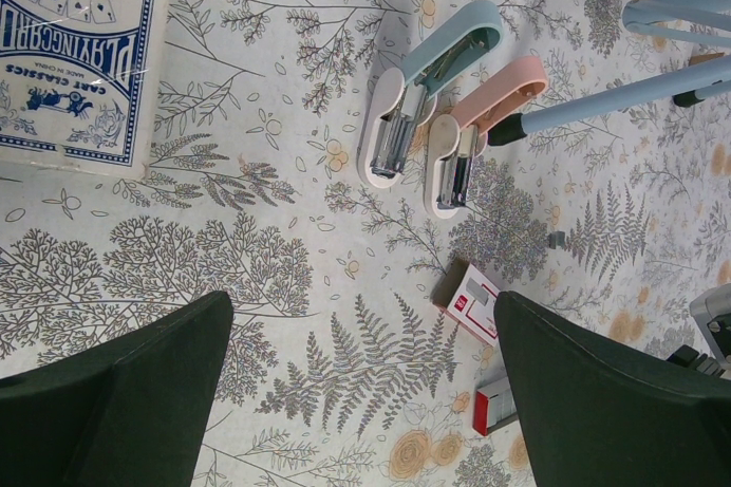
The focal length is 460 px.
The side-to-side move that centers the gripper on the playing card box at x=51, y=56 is 4.5 inches to the left.
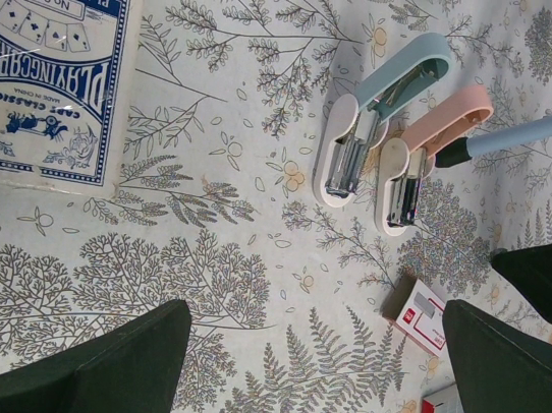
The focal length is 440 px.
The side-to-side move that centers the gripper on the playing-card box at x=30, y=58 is 4.3 inches to the left.
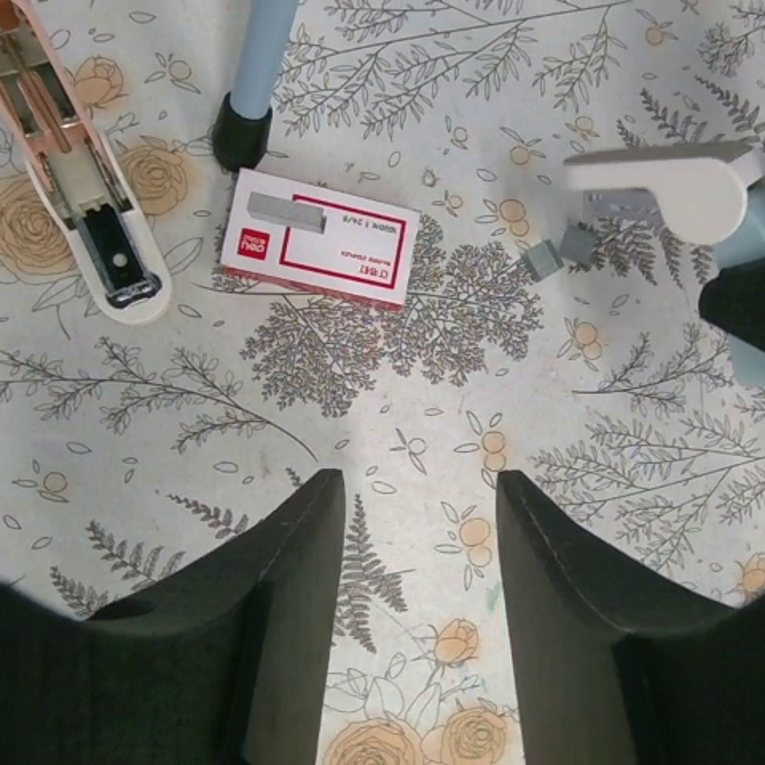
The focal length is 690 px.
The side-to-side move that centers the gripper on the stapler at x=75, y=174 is 4.6 inches to the left.
